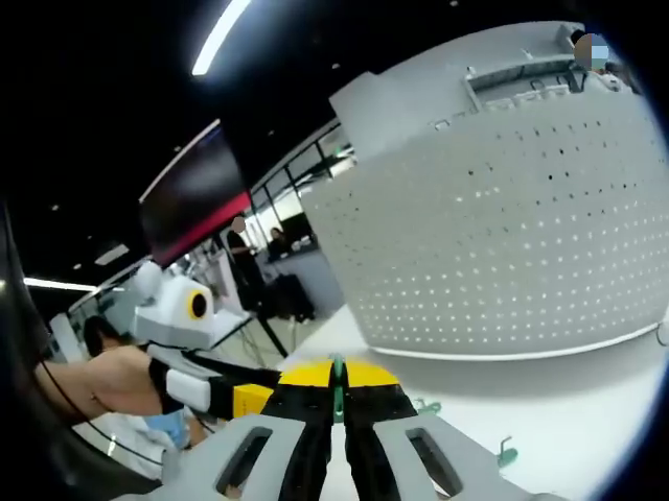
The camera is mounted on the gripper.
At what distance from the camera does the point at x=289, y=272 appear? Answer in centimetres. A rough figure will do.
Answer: About 287cm.
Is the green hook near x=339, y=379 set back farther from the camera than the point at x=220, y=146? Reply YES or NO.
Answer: NO.
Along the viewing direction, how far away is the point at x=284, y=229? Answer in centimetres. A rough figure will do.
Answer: About 298cm.
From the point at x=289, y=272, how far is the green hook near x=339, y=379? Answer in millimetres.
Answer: About 2844mm.
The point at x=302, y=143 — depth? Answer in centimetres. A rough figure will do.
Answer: About 387cm.
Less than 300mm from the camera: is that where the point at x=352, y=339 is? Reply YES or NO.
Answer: NO.
